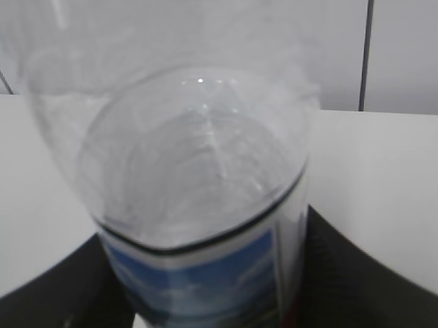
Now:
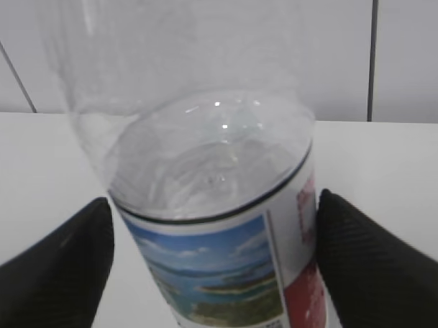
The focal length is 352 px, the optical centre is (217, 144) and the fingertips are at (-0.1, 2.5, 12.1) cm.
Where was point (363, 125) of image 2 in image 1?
[356, 116]
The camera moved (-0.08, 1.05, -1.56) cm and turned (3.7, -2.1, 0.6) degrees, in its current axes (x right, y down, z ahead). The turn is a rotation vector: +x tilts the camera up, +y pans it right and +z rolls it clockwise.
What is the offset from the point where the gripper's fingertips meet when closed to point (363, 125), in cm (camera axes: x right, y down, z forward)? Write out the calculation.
Match in image 1: (356, 116)
Lens distortion: small
Without the rotation = (356, 116) rotated by (-3.7, 2.1, -0.6) degrees = (370, 137)
Parallax in y = 137 − 125 = 12 px
Pixels from centre = 137 − 144 = -7 px
Depth = (focal length × move down − pixels from centre × move ahead) / parallax = (352 × 1.05 − (-7) × (-1.56)) / 12 = (369.6 − 10.92) / 12 = 358.68 / 12 = 29.9 cm
Right of the camera = (x − centre x) × depth / focal length = (363 − 217) × 29.9 / 352 = 12.4 cm
Down from the camera = (y − centre y) × depth / focal length = (125 − 144) × 29.9 / 352 = -1.6 cm
Offset = (right, down, depth) − fingertips = (12.4, -1.6, 29.9) − (-0.1, 2.5, 12.1) = (12.5, -4.1, 17.8) cm
Between the fingers? no
